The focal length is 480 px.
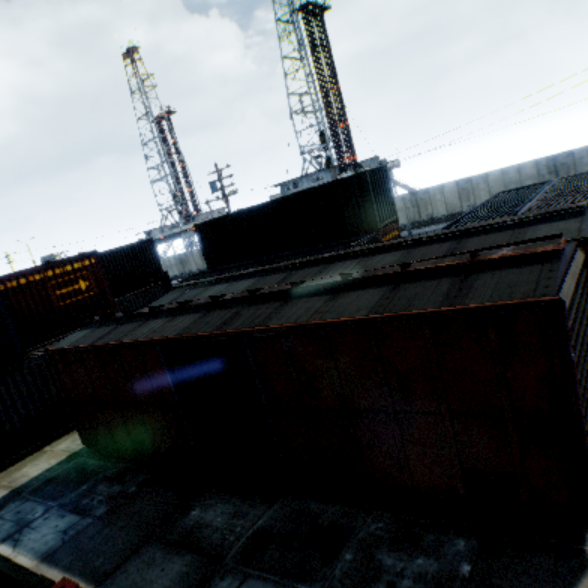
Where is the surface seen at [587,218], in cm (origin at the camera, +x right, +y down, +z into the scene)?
(545, -138, 951)

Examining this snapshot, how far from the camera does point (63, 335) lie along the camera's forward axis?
1931 centimetres

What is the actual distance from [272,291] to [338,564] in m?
5.18

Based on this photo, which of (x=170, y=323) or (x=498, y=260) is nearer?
(x=498, y=260)

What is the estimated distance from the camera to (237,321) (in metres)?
9.47

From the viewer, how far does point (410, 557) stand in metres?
7.13

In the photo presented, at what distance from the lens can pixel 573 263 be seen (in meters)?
7.78

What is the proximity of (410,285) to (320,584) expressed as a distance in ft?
15.9

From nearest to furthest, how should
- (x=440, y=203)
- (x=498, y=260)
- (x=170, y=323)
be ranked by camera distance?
(x=498, y=260), (x=170, y=323), (x=440, y=203)

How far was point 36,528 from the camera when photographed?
10.6m

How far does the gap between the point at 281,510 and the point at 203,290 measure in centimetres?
821

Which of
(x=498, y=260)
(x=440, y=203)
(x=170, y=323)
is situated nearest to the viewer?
(x=498, y=260)

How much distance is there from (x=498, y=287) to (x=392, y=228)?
19042mm

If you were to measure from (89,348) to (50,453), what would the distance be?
221 inches

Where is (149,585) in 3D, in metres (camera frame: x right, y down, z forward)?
(-2.51, 5.04, 7.83)

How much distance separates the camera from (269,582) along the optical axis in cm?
727

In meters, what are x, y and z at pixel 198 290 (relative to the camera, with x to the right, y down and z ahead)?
(-3.20, -0.09, 15.70)

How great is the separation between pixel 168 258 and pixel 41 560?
193ft

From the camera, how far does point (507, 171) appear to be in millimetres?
41072

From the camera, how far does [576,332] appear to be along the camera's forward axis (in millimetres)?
7133

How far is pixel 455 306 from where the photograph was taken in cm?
674
